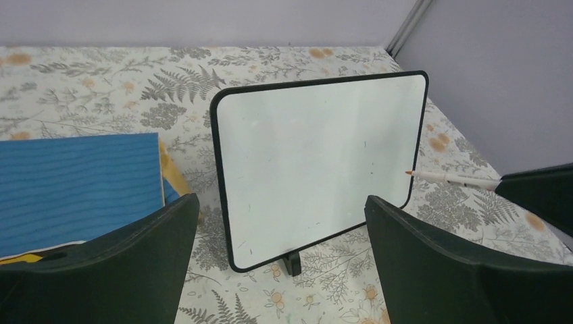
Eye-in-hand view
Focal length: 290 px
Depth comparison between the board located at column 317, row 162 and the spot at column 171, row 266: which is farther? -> board located at column 317, row 162
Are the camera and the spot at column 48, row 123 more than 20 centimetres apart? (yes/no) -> yes
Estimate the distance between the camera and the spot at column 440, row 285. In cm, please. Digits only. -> 7.9
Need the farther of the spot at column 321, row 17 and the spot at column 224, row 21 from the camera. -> spot at column 321, row 17
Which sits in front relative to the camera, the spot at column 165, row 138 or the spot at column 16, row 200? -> spot at column 16, row 200
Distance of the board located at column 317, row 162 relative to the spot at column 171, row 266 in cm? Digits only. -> 24.5
